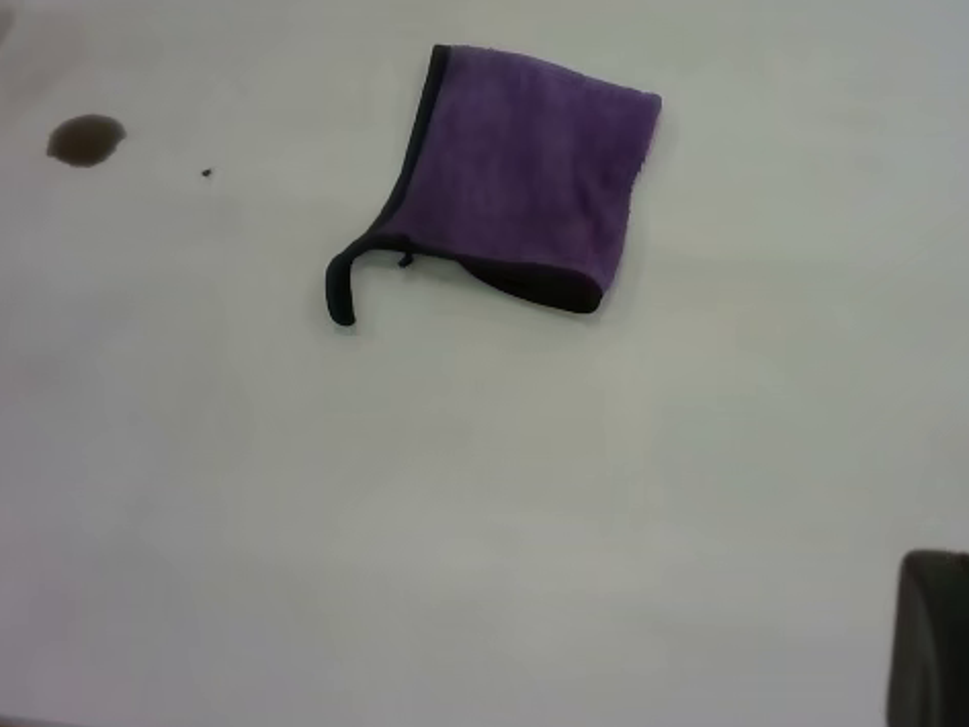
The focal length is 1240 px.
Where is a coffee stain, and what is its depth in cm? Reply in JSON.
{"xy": [89, 140], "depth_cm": 58.0}
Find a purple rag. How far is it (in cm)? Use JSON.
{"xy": [525, 183], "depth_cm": 56.6}
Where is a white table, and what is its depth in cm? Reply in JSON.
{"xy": [853, 408], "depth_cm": 52.3}
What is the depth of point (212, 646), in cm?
46.4
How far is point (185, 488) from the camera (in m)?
0.495
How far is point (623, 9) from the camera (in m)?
0.635
